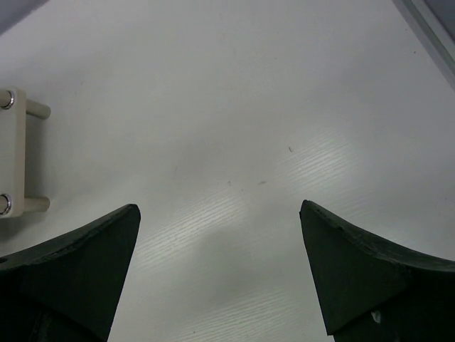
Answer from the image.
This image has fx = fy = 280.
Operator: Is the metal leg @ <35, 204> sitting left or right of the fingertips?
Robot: Left
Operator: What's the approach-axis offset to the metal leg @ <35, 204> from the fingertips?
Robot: 6.4 in
